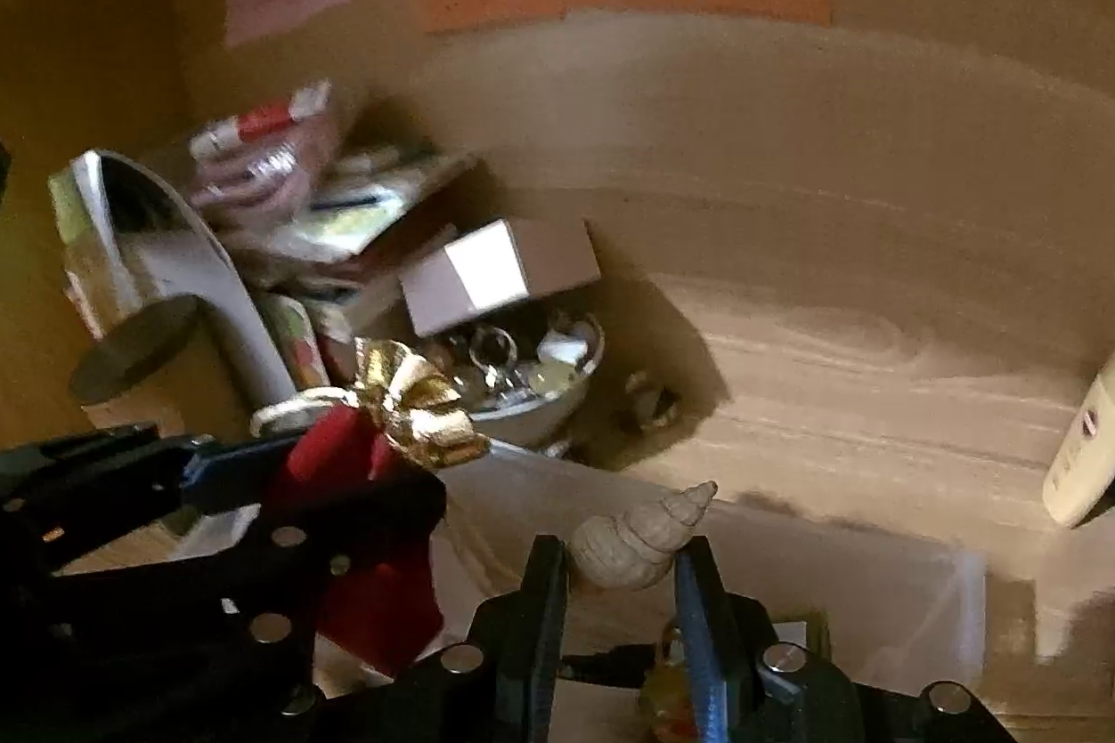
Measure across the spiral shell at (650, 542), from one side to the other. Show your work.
Physical span: about 2.8 cm
Opposite edges: (573, 566), (697, 528)
Apparent span = sqrt((697 - 573)^2 + (566 - 528)^2) = 130 px
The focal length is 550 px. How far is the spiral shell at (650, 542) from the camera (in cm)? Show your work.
Distance from the camera = focal length * physical span / apparent span = 550 * 2.8 / 130 = 11.8 cm
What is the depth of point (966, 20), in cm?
14.2
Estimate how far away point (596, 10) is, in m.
0.20
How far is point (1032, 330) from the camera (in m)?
0.21
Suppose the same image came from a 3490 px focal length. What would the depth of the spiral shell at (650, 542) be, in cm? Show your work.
Distance from the camera = focal length * physical span / apparent span = 3490 * 2.8 / 130 = 75.2 cm
